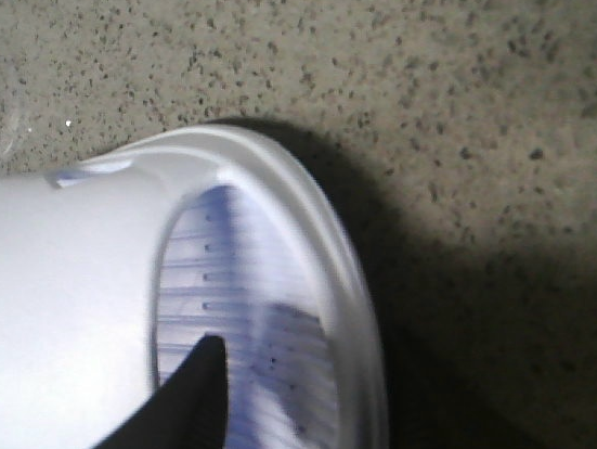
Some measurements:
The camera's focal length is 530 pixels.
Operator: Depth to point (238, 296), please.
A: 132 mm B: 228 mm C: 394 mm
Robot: A
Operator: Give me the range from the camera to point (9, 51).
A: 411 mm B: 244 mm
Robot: B
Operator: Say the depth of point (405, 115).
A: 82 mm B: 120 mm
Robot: B
